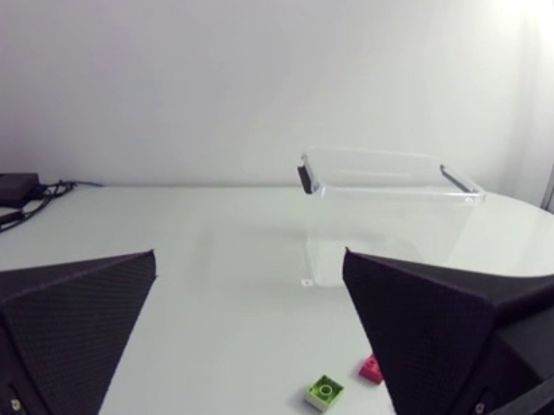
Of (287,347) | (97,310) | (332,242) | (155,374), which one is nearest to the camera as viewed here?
(97,310)

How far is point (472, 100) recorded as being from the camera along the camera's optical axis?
2.581 feet

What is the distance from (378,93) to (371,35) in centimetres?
15.5

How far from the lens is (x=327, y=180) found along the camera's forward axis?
566 mm

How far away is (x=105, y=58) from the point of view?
57.4 centimetres

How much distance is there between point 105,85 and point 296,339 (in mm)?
680

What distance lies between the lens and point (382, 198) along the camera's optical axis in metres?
0.38

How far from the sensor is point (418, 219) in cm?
42.5

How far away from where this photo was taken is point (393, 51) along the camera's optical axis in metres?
0.68

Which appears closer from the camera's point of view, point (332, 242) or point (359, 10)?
point (332, 242)

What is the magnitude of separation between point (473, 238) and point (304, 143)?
1.620 feet

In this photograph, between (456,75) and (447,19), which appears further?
(456,75)

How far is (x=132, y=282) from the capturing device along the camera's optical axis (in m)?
0.08

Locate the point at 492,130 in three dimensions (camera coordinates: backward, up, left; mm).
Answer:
(-854, 245, -769)

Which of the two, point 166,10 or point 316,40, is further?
point 316,40

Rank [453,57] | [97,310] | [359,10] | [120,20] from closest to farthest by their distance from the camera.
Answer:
[97,310]
[120,20]
[359,10]
[453,57]

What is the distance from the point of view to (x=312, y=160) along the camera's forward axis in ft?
1.78

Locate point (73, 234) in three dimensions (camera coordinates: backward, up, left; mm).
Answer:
(-523, -64, 413)

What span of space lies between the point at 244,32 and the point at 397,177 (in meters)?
0.46

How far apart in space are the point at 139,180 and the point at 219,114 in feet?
0.92

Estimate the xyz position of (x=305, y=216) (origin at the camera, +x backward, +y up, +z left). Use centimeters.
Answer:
(-67.7, -2.1, -6.4)

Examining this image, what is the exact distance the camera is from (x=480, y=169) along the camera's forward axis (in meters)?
0.92

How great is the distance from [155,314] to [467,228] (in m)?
0.70
